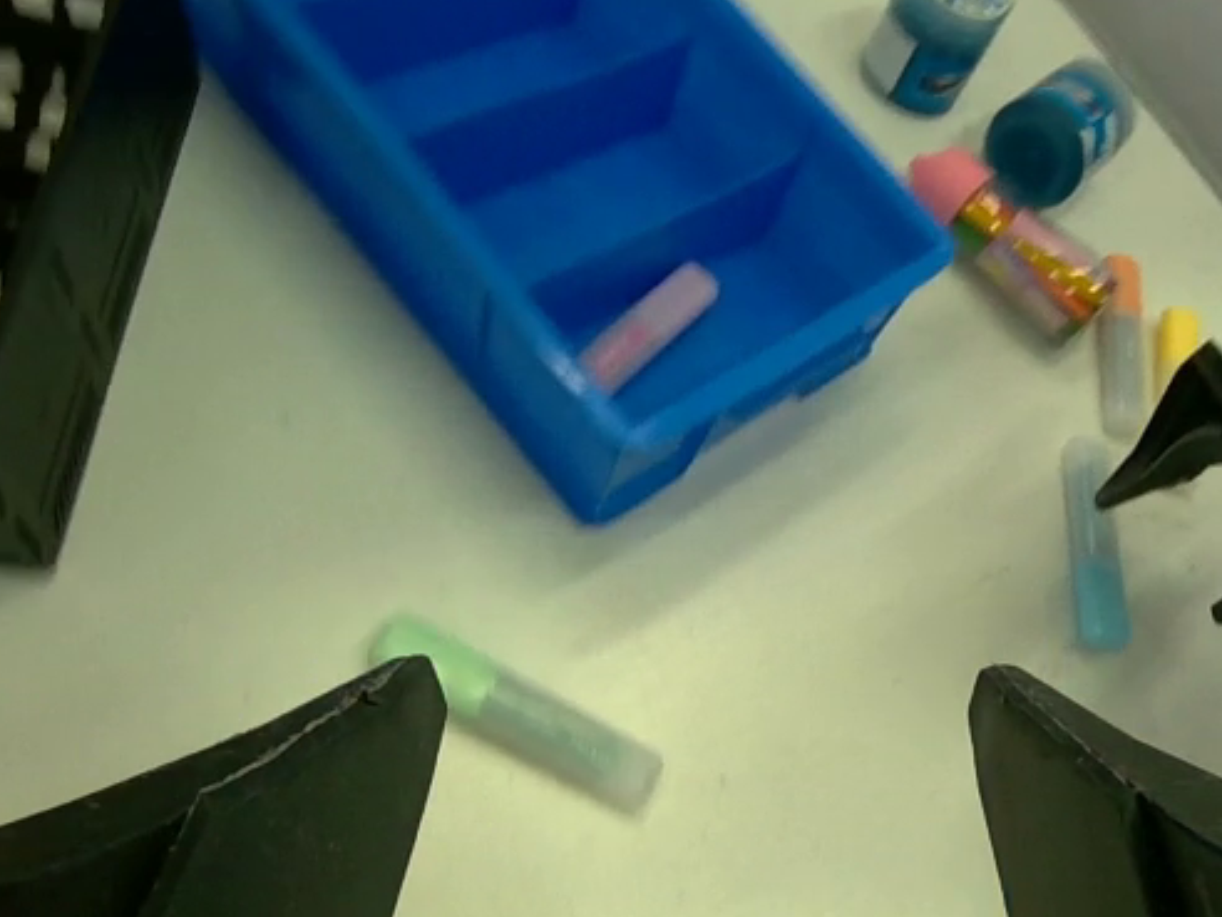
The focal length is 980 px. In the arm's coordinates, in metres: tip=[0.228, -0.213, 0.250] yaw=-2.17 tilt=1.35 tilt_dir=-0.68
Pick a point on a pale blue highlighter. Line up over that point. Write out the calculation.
Pale blue highlighter: pixel (1094, 540)
Where the gripper would land: (504, 891)
Error right in the image ≈ 0.265 m
Error up in the image ≈ 0.179 m
Image right, in the arm's axes = (cos(yaw), sin(yaw)) = (cos(-2.17), sin(-2.17)) = (-0.564, -0.826)
Image up, in the arm's axes = (-sin(yaw), cos(yaw)) = (0.826, -0.564)
Move = error right × image right + error up × image up = 0.265 × (-0.564, -0.826) + 0.179 × (0.826, -0.564) = (-0.002, -0.320) m
New position = tip + move = (0.228, -0.213) + (-0.002, -0.320) = (0.226, -0.533) m
Distance to move = √((-0.002)² + (-0.320)²) = 0.320 m
Lined up already (within 0.02 m)? 0.320 ≥ 0.02, so no
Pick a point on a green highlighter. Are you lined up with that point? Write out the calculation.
Green highlighter: pixel (510, 711)
Where the gripper would land: (504, 891)
Error right in the image ≈ -0.007 m
Error up in the image ≈ 0.063 m
Image right, in the arm's axes = (cos(yaw), sin(yaw)) = (cos(-2.17), sin(-2.17)) = (-0.564, -0.826)
Image up, in the arm's axes = (-sin(yaw), cos(yaw)) = (0.826, -0.564)
Move = error right × image right + error up × image up = -0.007 × (-0.564, -0.826) + 0.063 × (0.826, -0.564) = (0.056, -0.030) m
New position = tip + move = (0.228, -0.213) + (0.056, -0.030) = (0.284, -0.243) m
Distance to move = √(0.056² + (-0.030)²) = 0.064 m
Lined up (within 0.02 m)? 0.064 ≥ 0.02, so no
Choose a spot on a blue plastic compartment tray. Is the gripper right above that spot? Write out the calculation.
Blue plastic compartment tray: pixel (537, 140)
Where the gripper would land: (504, 891)
Error right in the image ≈ -0.027 m (measured in the arm's xy plane; from this camera angle, the point appears right of the landing spot)
Error up in the image ≈ 0.324 m
Image right, in the arm's axes = (cos(yaw), sin(yaw)) = (cos(-2.17), sin(-2.17)) = (-0.564, -0.826)
Image up, in the arm's axes = (-sin(yaw), cos(yaw)) = (0.826, -0.564)
Move = error right × image right + error up × image up = -0.027 × (-0.564, -0.826) + 0.324 × (0.826, -0.564) = (0.283, -0.160) m
New position = tip + move = (0.228, -0.213) + (0.283, -0.160) = (0.511, -0.373) m
Distance to move = √(0.283² + (-0.160)²) = 0.325 m
Lined up (within 0.02 m)? 0.325 ≥ 0.02, so no
